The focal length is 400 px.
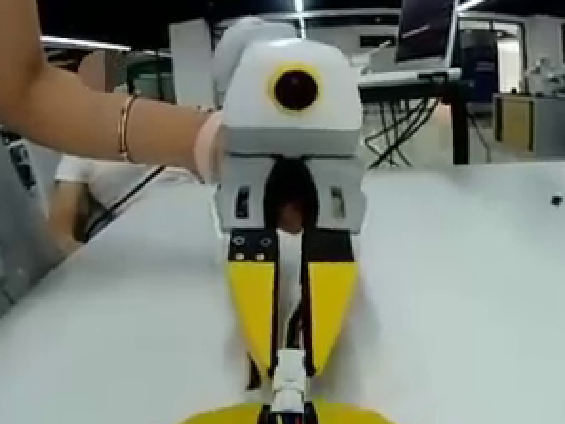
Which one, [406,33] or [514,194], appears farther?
[406,33]

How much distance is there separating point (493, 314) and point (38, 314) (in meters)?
0.32

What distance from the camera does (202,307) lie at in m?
0.26

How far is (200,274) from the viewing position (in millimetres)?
313

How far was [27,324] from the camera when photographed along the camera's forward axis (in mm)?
249

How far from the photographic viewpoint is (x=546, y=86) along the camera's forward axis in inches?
168.54

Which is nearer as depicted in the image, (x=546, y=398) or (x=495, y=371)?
(x=546, y=398)

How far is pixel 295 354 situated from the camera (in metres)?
0.14

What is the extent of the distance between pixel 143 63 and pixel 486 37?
4789 mm

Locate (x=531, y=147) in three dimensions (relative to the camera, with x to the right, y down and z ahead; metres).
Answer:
(3.023, -0.813, 4.171)

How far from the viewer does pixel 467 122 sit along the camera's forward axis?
721mm

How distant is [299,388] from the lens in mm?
129

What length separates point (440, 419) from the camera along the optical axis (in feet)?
0.48

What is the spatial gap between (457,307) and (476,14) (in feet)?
20.28

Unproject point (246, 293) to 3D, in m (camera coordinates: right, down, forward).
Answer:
(-0.015, 0.034, 0.162)

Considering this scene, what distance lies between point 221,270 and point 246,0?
18.672 ft

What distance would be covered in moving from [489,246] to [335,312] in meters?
0.22

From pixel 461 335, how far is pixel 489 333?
17 mm

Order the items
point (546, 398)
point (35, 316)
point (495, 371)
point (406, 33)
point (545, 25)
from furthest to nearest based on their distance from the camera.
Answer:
point (545, 25)
point (406, 33)
point (35, 316)
point (495, 371)
point (546, 398)

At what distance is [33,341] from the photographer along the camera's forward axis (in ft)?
0.75

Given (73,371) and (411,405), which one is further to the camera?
(73,371)

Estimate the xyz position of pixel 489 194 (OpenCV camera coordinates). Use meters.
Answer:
(0.253, -0.023, 0.445)

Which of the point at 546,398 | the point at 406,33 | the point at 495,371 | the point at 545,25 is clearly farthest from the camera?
the point at 545,25
